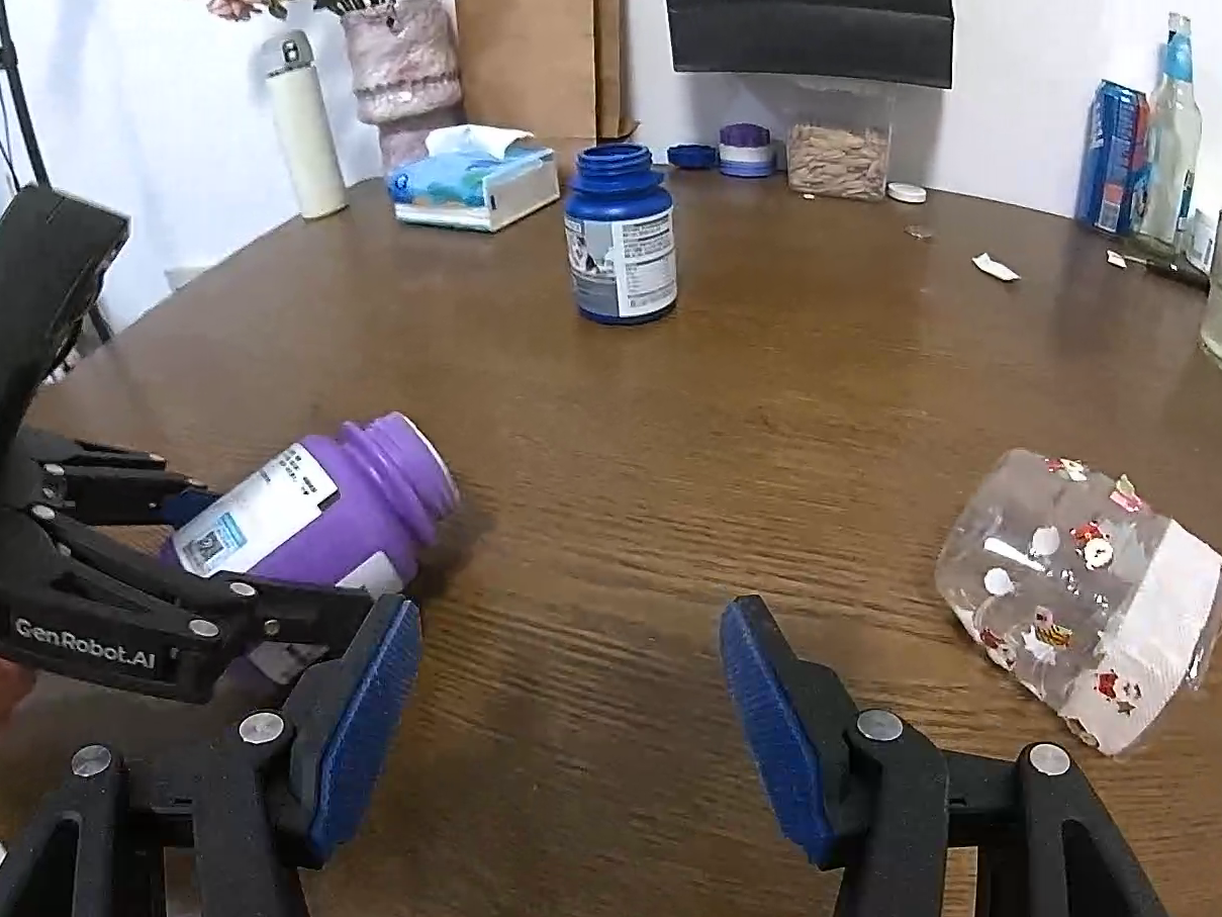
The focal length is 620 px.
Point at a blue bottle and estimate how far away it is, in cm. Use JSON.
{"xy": [617, 213], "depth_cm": 31.7}
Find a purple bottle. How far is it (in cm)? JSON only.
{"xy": [347, 511], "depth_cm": 17.9}
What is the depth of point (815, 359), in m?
0.313
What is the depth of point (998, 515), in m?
0.151
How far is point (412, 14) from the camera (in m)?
0.558
